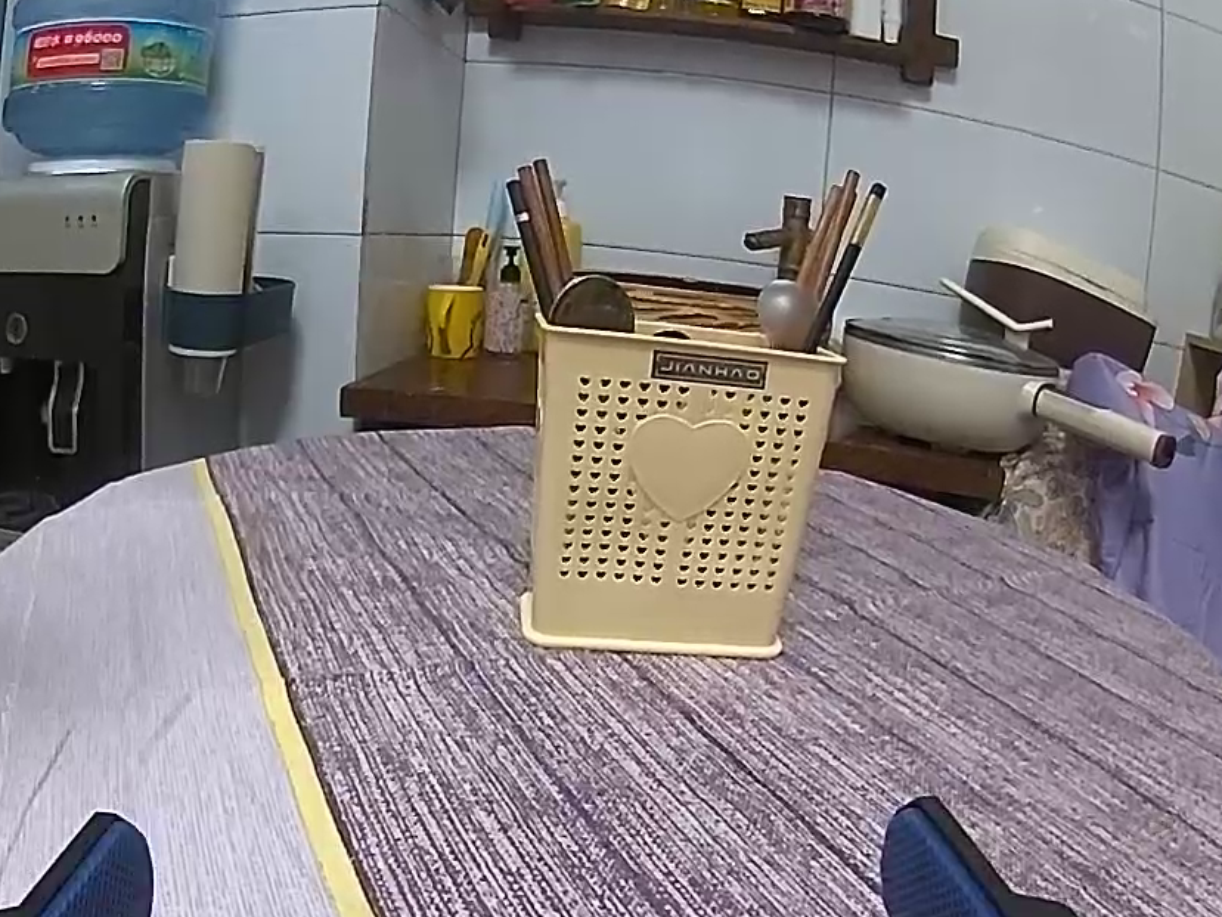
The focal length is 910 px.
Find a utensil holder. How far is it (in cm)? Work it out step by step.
Location: (684, 485)
Edges: (535, 479), (810, 497)
Apparent size = sqrt((810 - 535)**2 + (497 - 479)**2) = 276 px
Actual size ~ 13.2 cm
Distance from the camera = focal length * actual size / apparent size = 910 * 13.2 / 276 = 43.5 cm
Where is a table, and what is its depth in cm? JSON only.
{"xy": [735, 818], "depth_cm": 31.6}
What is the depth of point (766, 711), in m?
0.39
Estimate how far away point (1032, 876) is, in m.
0.28
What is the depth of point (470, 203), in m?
1.40
